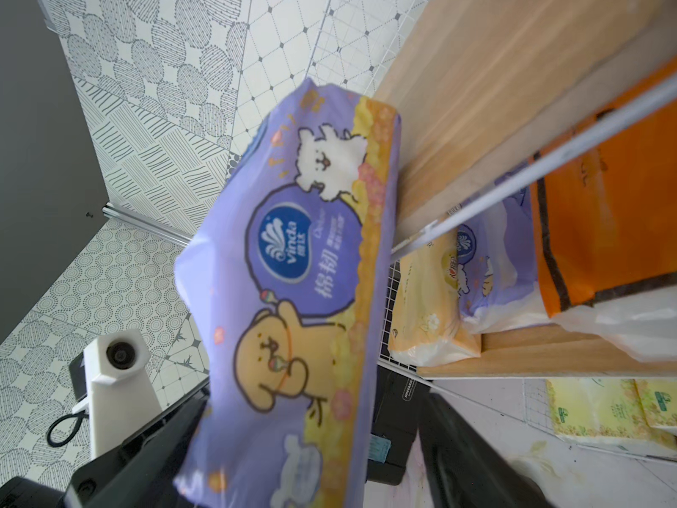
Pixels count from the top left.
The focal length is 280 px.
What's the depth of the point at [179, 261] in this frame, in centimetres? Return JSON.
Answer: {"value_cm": 8.8}
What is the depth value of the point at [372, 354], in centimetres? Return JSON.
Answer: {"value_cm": 8.7}
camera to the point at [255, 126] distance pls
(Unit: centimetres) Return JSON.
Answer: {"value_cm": 54.9}
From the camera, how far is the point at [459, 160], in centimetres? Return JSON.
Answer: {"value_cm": 8.6}
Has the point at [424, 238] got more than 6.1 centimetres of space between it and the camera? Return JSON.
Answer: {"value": true}
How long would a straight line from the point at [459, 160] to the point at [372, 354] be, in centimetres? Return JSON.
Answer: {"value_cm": 5.9}
